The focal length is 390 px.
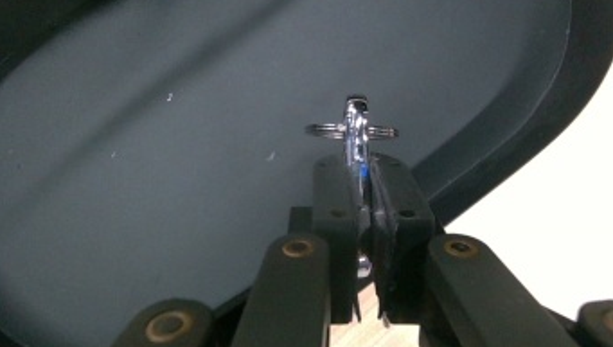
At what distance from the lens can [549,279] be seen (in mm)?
179

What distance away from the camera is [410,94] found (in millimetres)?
168

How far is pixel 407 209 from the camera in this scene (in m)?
0.08

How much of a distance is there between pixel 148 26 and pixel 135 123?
0.132 ft

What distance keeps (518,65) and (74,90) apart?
7.49 inches

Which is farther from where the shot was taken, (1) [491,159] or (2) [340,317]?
(1) [491,159]

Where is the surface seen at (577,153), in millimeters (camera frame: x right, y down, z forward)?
(126, -9, 175)

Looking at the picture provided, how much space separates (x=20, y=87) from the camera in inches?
6.27

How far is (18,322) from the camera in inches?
6.57

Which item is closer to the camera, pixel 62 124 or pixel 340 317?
pixel 340 317

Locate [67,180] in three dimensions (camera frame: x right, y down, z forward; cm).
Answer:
(-9.8, 0.3, 16.3)

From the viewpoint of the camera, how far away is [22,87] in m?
0.16

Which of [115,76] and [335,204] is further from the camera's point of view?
[115,76]

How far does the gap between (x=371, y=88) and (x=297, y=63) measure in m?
0.03

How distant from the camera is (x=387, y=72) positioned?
167mm

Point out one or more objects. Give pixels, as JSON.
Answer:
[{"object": "small metal key ring", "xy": [353, 132]}]

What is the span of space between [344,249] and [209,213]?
0.10 metres

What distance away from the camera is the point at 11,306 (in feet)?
0.55
